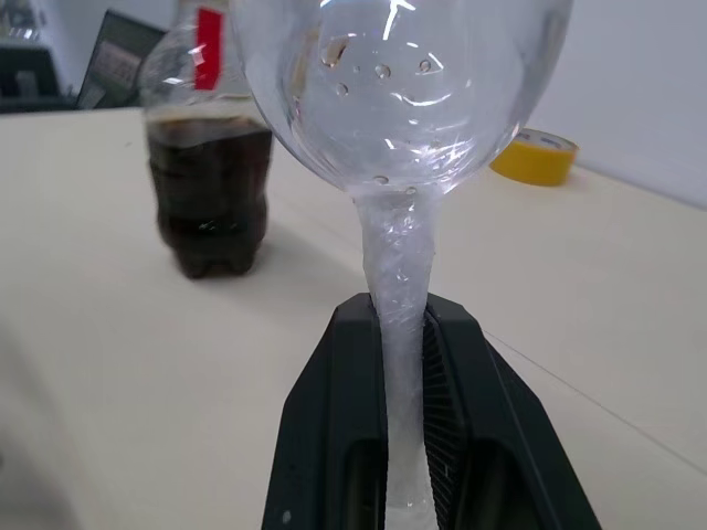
The camera sees the spot at pixel column 334, row 330 at a depth of 7.3 cm.
The camera sees the spot at pixel column 458, row 343 at a depth of 7.1 cm.
The camera sees the spot at pixel column 238, row 172 at a depth of 22.5 cm.
The camera sees the spot at pixel column 215, row 265 at a depth of 26.8 cm.
